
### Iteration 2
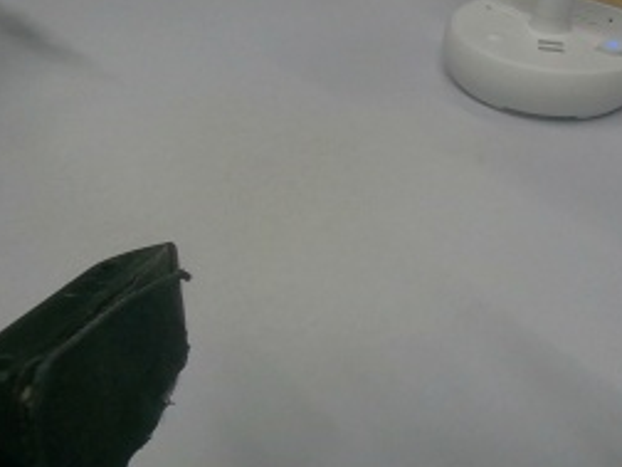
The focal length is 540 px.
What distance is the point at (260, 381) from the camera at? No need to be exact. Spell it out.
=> Seventeen centimetres
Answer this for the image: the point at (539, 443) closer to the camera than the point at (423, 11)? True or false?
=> True
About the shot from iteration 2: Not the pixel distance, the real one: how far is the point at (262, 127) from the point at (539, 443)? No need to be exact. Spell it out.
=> Twenty centimetres
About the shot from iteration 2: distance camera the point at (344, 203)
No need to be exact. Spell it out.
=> Twenty-three centimetres

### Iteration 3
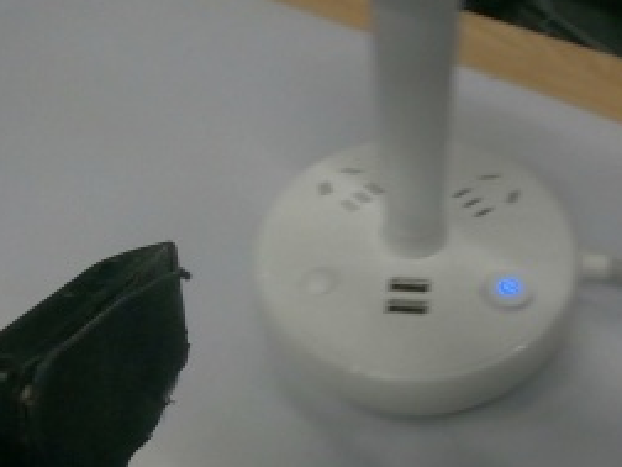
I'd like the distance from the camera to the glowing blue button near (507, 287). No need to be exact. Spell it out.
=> Seventeen centimetres
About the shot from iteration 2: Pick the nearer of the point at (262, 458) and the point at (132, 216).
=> The point at (262, 458)
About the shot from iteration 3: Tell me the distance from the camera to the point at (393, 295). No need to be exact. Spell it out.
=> Eighteen centimetres
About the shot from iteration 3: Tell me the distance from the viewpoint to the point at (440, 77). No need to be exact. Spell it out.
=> Fourteen centimetres
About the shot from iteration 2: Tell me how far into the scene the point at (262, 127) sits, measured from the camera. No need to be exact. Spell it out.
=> Twenty-eight centimetres
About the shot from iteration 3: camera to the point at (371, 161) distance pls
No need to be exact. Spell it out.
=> Twenty-two centimetres
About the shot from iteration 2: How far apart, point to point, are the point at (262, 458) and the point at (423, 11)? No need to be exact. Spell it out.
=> Thirty-four centimetres
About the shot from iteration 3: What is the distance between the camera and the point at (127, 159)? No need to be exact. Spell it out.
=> Twenty-nine centimetres
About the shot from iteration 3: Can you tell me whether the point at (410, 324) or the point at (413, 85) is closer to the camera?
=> The point at (413, 85)
